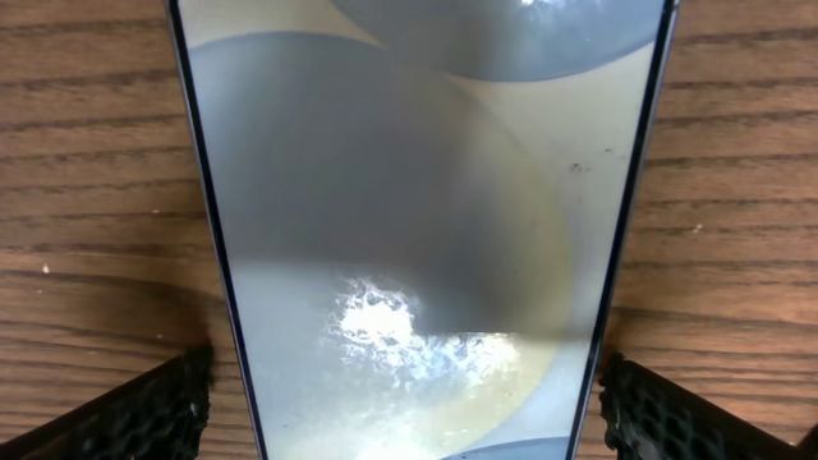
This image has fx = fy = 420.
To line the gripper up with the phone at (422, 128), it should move 0.003 m right and 0.057 m up.
